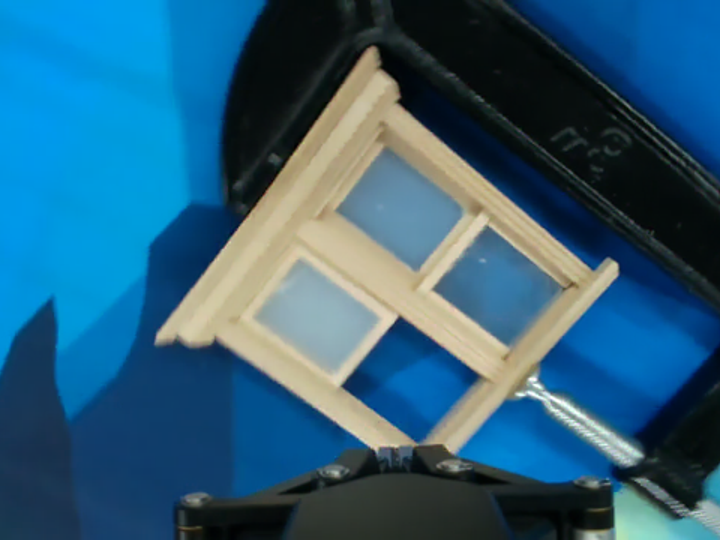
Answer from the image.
i need the depth for pixel x=254, y=324
(A) 58.6 centimetres
(B) 104.5 centimetres
(C) 32.9 centimetres
(C) 32.9 centimetres
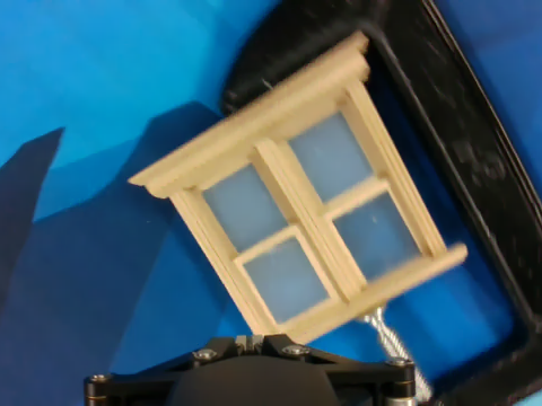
i need the depth for pixel x=296, y=106
(A) 30.0 centimetres
(B) 15.7 centimetres
(A) 30.0 centimetres
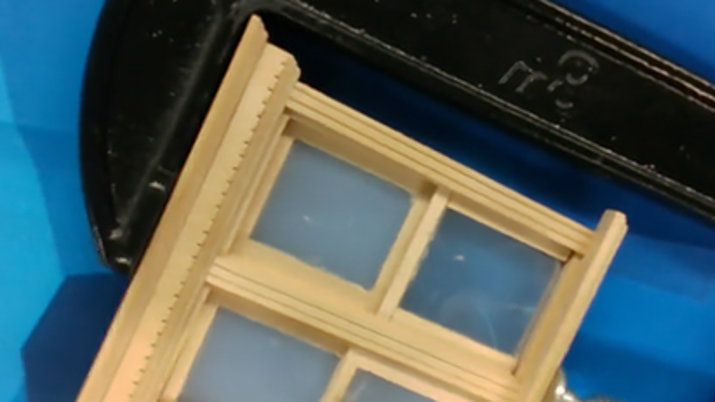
i need the depth for pixel x=644, y=361
(A) 43.3 centimetres
(B) 30.3 centimetres
(C) 21.2 centimetres
(D) 14.8 centimetres
(B) 30.3 centimetres
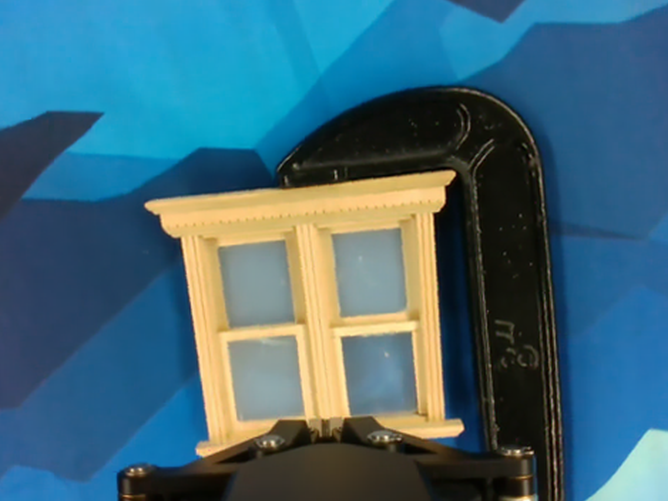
i need the depth for pixel x=496, y=128
(A) 33.1 centimetres
(B) 15.2 centimetres
(A) 33.1 centimetres
